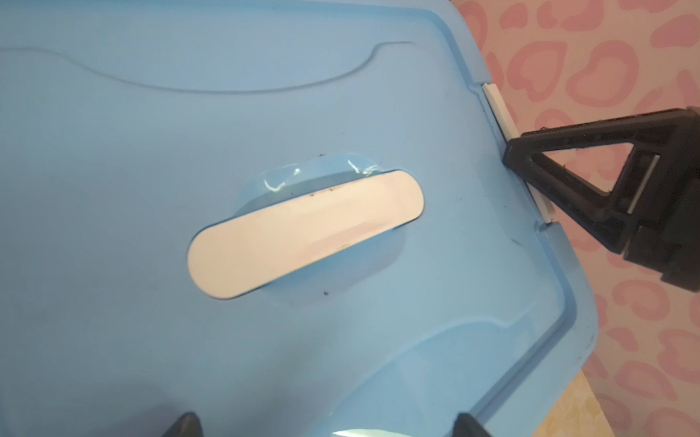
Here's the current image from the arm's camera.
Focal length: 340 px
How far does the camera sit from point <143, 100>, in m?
Depth: 0.12m.
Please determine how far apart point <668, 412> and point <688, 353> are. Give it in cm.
Roughly 10cm in a straight line.
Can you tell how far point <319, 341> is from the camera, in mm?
Point <319, 341> sits about 124mm away.
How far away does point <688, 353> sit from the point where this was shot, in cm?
Somewhere near 48cm.
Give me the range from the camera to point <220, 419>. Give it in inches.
I'd estimate 4in.
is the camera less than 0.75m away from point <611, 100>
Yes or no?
yes
